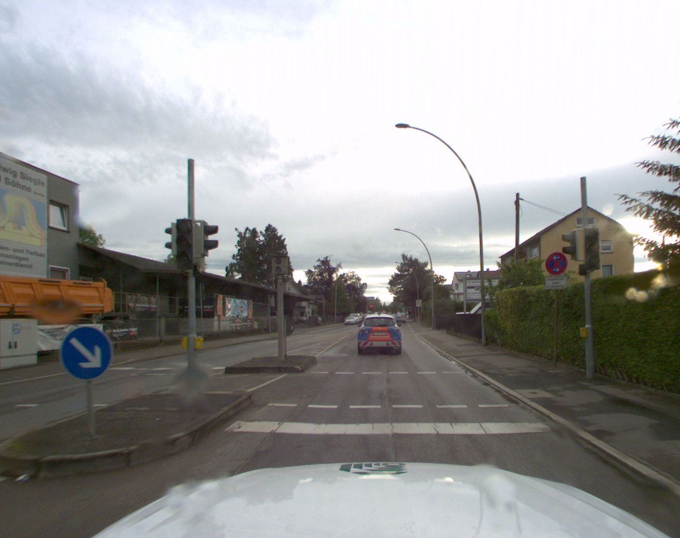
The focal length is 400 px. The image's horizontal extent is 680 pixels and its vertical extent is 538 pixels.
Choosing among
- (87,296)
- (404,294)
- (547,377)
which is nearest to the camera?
(547,377)

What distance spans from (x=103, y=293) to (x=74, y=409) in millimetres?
11615

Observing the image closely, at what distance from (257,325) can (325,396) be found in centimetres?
2907

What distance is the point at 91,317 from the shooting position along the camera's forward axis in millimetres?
16978

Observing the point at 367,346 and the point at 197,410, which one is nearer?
the point at 197,410

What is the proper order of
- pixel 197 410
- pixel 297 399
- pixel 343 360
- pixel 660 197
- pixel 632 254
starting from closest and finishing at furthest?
pixel 197 410
pixel 297 399
pixel 660 197
pixel 343 360
pixel 632 254

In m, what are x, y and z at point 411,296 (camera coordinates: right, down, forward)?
(13.52, 5.27, 74.48)

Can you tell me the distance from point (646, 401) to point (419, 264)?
73.0 metres

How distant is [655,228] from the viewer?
9.62 metres

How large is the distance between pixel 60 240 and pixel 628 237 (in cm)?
2384

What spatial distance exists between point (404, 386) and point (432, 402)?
1.65m

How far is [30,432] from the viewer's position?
560 centimetres

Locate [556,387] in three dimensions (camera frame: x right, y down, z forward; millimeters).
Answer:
(4167, 2246, 7307)

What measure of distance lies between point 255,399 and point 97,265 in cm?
2057

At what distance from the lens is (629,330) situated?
7066mm

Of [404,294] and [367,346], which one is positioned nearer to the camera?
[367,346]

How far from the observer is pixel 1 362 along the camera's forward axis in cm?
1159

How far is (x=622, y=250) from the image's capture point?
40730 millimetres

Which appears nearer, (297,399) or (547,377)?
(297,399)

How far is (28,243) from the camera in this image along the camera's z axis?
19.3 metres

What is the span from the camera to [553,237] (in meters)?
41.8

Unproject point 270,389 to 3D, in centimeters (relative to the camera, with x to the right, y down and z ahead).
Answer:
(-141, 247, 821)

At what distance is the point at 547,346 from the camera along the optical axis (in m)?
10.6
